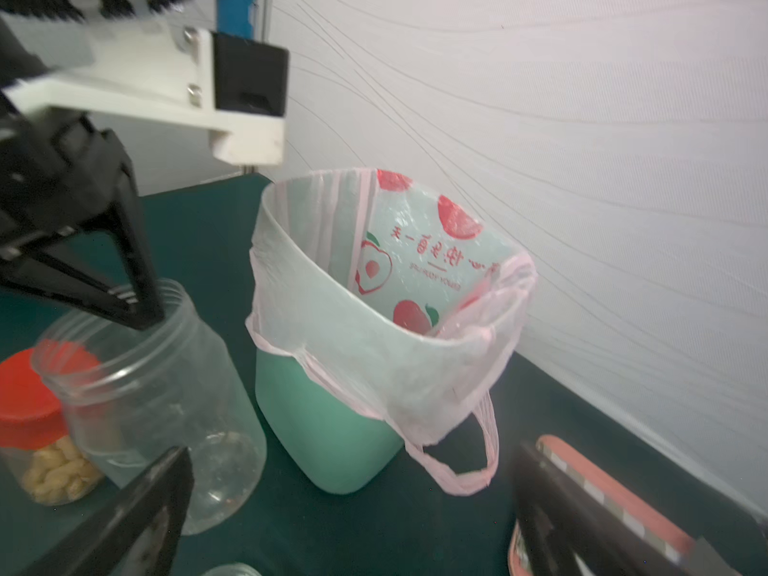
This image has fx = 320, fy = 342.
Were the photo reflected across its horizontal midline, where would the red lid end up, right or left?
left
In a list sorted by decreasing x-coordinate, would an object exactly at the image centre come after or before the red lid?
before
